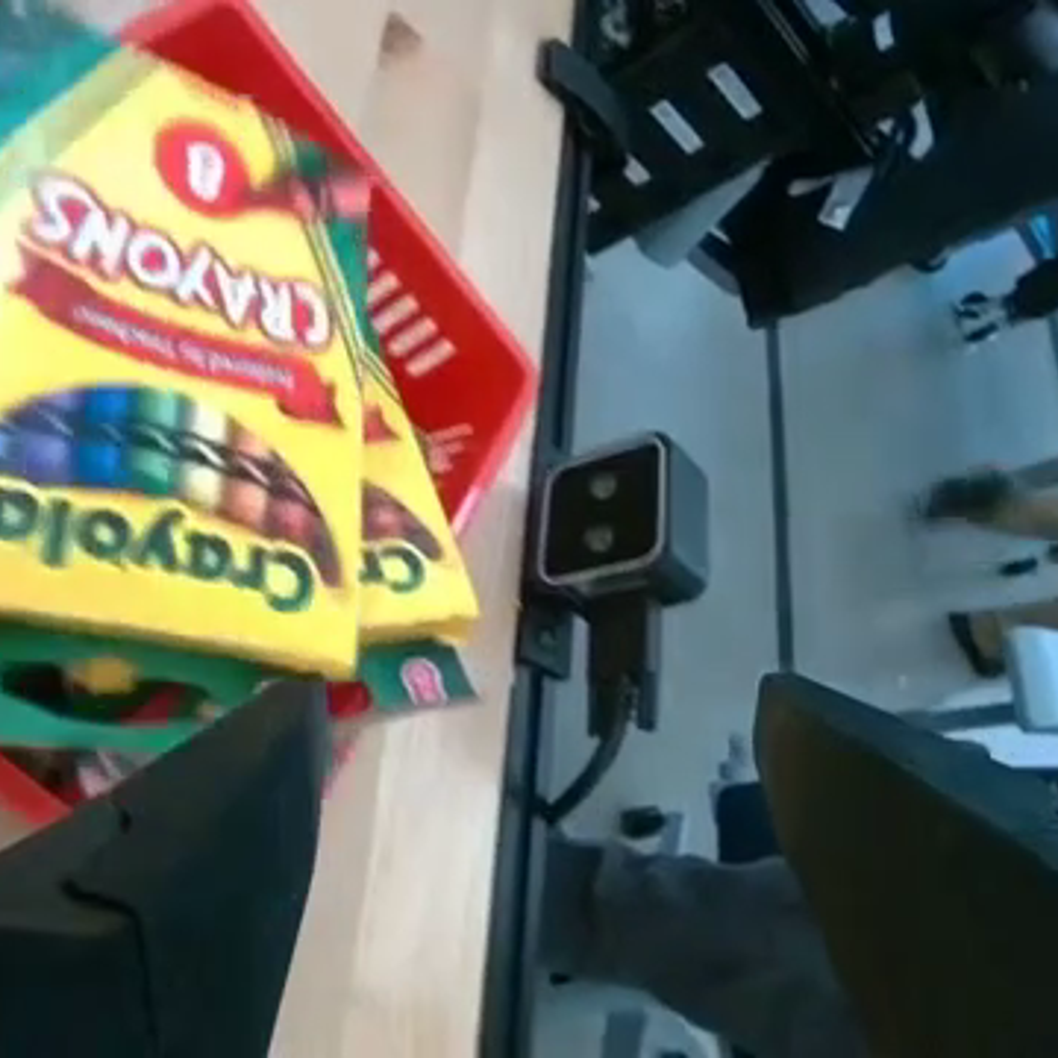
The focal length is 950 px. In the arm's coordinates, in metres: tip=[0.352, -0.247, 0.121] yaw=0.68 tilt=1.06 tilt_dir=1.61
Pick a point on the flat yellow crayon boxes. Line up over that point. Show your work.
Flat yellow crayon boxes: pixel (145, 383)
Going straight down, the gripper lands at: (54, 810)
Error right in the picture ≈ -0.030 m, ignoring height (the point only appears right of the landing spot because of the viewpoint)
Error up in the picture ≈ 0.052 m
Picture right, in the arm's axes = (cos(yaw), sin(yaw)) = (cos(0.68), sin(0.68)) = (0.778, 0.629)
Picture up, in the arm's axes = (-sin(yaw), cos(yaw)) = (-0.629, 0.778)
Move = error right · picture right + error up · picture up = -0.030 · (0.778, 0.629) + 0.052 · (-0.629, 0.778) = (-0.056, 0.022) m
Target = tip + move = (0.352, -0.247) + (-0.056, 0.022) = (0.296, -0.225) m
Distance to move = √((-0.056)² + 0.022²) = 0.060 m
Lined up before moving (within 0.02 m)? 0.060 ≥ 0.02, so no
